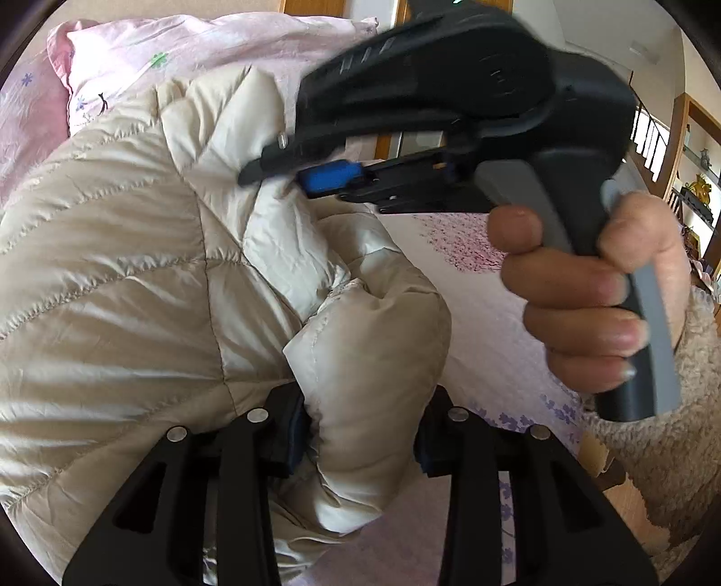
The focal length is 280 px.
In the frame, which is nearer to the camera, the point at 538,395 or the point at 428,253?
the point at 538,395

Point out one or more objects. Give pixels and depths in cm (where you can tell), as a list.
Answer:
- fluffy sleeve (667, 451)
- pink quilt (203, 50)
- pink flowery bed sheet (487, 325): 23.5 cm
- puffy cream jacket (113, 271)

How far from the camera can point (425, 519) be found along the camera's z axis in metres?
0.103

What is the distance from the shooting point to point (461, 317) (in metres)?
0.241

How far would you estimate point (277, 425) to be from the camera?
7.9cm

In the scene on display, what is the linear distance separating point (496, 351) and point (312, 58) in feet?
1.508

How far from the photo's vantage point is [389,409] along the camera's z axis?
79 mm

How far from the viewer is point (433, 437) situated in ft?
0.248

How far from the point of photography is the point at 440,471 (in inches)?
2.67

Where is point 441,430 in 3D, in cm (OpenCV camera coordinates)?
(2.6, 4.5, 7.8)

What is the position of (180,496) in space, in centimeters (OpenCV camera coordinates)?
(-4.6, 5.3, 4.4)

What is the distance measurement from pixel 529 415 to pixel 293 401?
173mm

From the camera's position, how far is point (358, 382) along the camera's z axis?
7.9 cm

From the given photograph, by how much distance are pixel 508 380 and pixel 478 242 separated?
251 mm

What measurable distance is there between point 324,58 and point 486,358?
18.38 inches

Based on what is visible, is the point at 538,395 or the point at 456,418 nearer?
the point at 456,418

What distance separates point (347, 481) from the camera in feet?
0.237

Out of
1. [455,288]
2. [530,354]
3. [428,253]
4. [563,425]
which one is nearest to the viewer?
[563,425]
